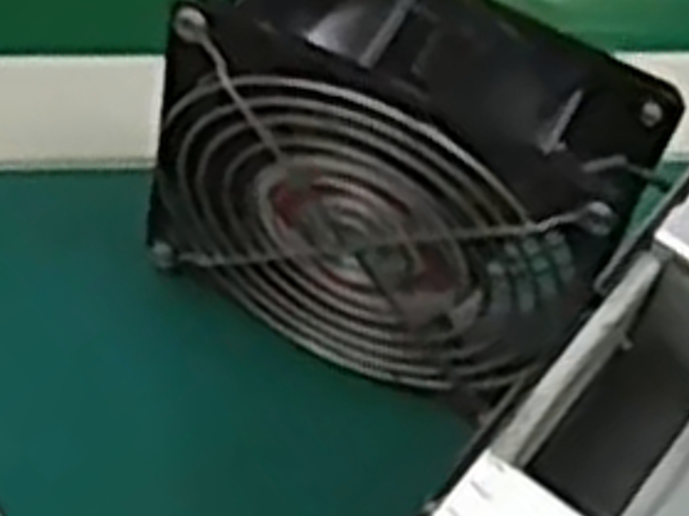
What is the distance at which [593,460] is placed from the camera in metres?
0.363

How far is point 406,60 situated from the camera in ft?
1.337

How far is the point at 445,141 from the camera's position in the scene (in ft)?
1.354

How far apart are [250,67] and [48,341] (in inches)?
4.94

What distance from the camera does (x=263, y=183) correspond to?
1.465 feet

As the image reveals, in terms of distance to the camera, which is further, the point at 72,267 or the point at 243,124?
the point at 72,267

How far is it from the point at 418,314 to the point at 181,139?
0.256 feet

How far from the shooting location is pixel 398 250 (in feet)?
1.481

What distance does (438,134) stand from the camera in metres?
0.412

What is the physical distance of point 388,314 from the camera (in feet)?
1.538

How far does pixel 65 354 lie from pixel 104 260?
0.032 meters

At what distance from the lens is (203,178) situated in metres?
0.460

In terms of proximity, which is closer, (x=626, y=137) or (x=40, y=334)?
(x=626, y=137)

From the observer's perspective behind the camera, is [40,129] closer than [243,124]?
No

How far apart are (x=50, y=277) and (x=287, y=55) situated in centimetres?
13.1

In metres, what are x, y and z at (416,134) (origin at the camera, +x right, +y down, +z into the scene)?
(0.017, -0.029, 0.414)

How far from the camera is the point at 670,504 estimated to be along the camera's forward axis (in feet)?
1.150

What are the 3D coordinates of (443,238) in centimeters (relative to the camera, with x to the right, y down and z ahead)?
(2.4, -0.5, 43.7)

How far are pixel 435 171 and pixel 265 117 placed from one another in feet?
0.143

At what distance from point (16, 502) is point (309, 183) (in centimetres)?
12.1

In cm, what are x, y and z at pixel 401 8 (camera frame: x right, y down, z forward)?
(1.3, -5.9, 42.0)
